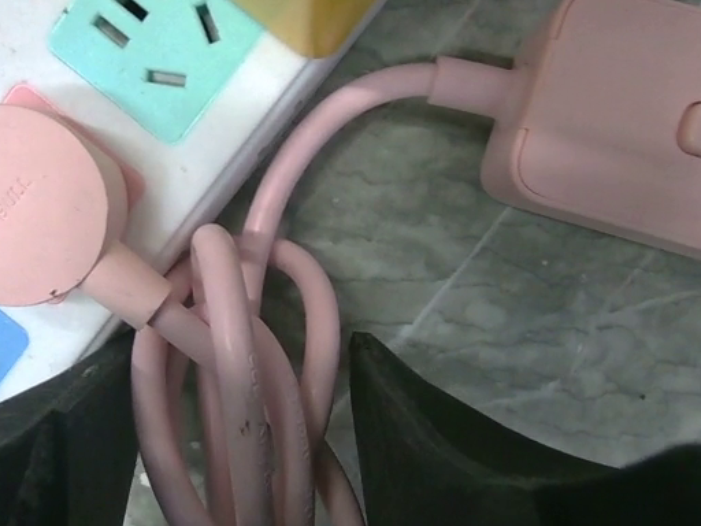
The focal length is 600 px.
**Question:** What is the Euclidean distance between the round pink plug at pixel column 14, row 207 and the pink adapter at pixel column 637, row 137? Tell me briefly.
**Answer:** Approximately 118 millimeters.

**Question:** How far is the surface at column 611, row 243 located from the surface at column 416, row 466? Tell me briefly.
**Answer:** About 98 millimeters, straight-line.

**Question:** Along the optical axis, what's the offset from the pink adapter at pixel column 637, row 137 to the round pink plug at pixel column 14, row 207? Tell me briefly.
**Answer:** Looks like -26 millimeters.

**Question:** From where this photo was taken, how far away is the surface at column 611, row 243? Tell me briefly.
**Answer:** Estimated at 156 millimeters.

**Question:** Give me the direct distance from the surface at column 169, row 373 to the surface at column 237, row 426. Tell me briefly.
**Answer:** My estimate is 25 millimeters.

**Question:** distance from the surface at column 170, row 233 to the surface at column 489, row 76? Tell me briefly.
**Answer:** Just about 76 millimeters.

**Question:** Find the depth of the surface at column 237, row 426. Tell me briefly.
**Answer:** Estimated at 104 millimeters.

